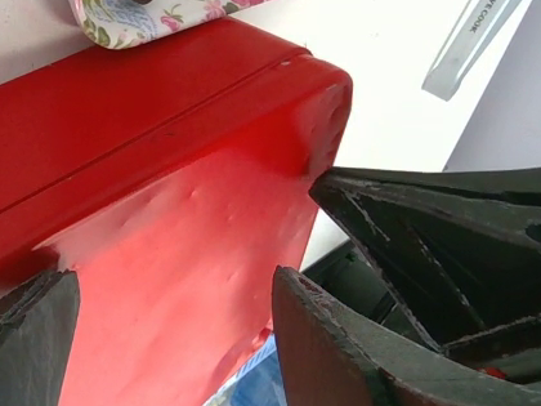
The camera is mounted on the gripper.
Q1. Is pixel (420, 249) at less than 100mm from the camera? Answer yes or no.
A1. no

Q2. which is nearer, pixel (160, 98) or pixel (398, 222)
A2. Pixel (160, 98), by the look of it.

Q3. Where along the depth axis is pixel (94, 361), counting from the camera?
A3. It's roughly 179mm from the lens.

Q4. How far back from the lens is pixel (63, 123)?
A4. 162mm, roughly.

Q5. Is pixel (528, 80) set back farther from the camera than pixel (53, 285)? Answer yes or no.
A5. yes

